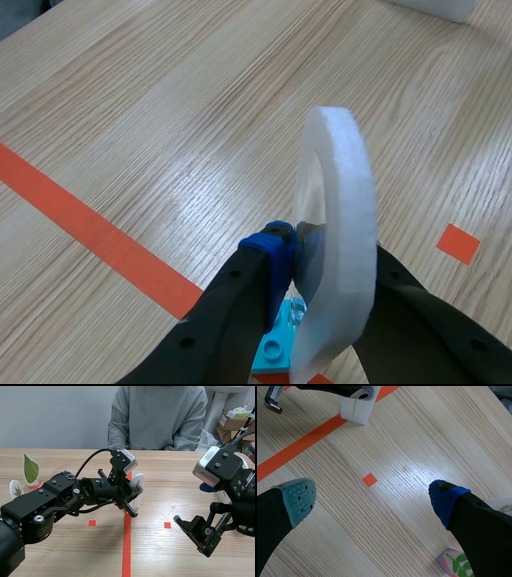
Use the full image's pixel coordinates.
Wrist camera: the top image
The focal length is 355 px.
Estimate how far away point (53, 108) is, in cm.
27.2
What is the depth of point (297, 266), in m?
0.125
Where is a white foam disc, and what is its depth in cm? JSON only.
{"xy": [341, 208], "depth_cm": 7.4}
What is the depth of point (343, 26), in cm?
30.3
